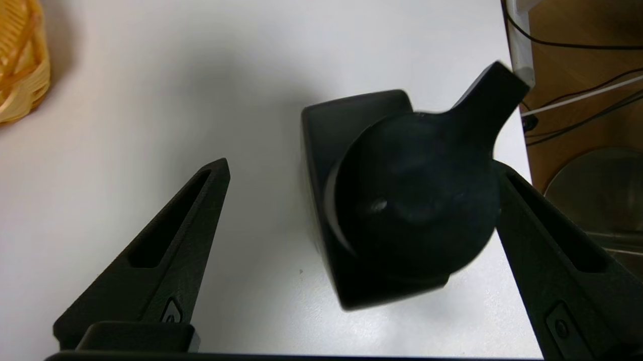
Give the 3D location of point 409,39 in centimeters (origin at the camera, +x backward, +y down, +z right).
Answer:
(-20.8, -9.0, 5.6)

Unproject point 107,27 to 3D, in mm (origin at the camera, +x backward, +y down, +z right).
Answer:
(-192, -89, -125)

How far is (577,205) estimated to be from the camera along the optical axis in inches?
43.50

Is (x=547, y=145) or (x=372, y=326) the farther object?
(x=547, y=145)

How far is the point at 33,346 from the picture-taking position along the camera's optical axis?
17.6cm

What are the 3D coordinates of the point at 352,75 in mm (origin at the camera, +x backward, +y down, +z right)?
(-203, -65, 19)

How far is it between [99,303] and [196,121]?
145 mm

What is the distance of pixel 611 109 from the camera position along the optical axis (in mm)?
1165

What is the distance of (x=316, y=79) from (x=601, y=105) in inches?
55.58

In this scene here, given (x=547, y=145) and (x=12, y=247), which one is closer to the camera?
(x=12, y=247)

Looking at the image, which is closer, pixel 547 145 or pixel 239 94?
pixel 239 94

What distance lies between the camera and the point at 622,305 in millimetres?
64

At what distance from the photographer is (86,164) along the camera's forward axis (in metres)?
0.186

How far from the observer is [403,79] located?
20.5 cm

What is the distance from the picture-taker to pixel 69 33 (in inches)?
7.49

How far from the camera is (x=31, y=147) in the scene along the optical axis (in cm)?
18.4

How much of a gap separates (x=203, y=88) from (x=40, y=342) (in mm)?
165

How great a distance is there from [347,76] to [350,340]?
0.158m

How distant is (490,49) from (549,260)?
0.587 feet

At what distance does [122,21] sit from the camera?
7.59 inches

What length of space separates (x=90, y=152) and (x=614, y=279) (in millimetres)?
230
